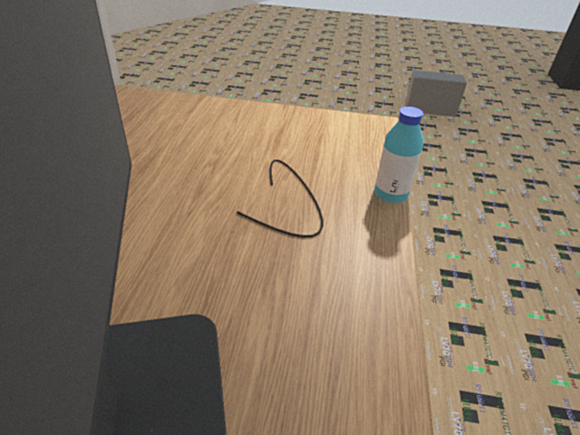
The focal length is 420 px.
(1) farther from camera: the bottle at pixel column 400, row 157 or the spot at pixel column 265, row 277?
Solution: the bottle at pixel column 400, row 157
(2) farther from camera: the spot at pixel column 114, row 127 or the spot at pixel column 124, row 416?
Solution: the spot at pixel column 114, row 127
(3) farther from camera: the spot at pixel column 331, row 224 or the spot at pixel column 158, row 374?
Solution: the spot at pixel column 331, row 224
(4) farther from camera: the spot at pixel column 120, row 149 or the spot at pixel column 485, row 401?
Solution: the spot at pixel column 485, row 401
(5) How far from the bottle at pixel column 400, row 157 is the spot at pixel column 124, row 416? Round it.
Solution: 17 in
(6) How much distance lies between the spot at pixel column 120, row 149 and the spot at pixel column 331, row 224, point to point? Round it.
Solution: 11 in
